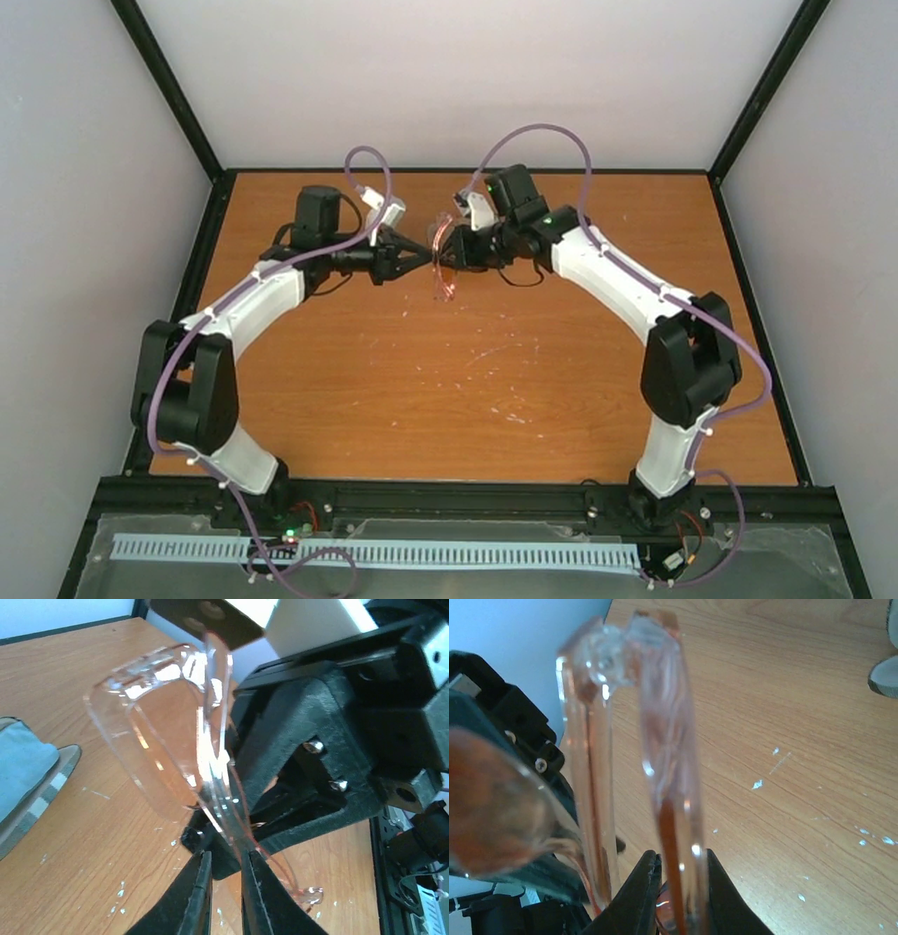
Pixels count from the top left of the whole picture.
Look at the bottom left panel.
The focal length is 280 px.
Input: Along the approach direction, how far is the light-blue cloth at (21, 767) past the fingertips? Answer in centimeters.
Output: 18.9
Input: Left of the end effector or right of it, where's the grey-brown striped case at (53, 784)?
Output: left
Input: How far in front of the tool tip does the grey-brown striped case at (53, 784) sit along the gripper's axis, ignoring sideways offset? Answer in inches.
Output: 6.1
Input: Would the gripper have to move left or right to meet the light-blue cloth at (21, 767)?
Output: left
